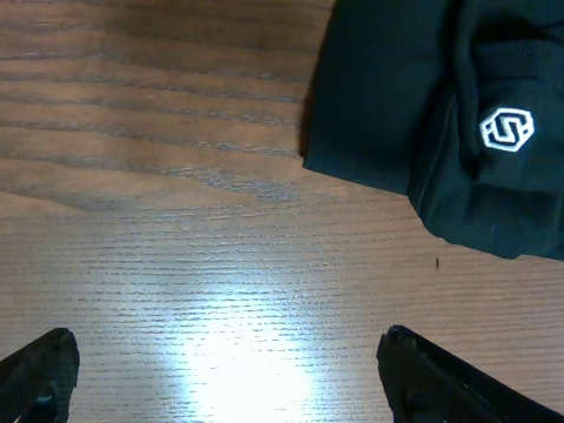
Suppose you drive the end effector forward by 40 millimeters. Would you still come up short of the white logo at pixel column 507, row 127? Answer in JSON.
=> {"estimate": true}
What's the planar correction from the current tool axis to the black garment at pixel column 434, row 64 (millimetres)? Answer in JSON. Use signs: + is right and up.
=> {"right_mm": 94, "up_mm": 57}
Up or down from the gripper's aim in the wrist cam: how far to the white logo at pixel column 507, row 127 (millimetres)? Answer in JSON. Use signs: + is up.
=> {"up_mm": 37}
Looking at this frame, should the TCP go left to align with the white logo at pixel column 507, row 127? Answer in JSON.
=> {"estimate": false}
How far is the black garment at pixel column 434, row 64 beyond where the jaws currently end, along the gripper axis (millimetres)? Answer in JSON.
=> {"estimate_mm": 114}
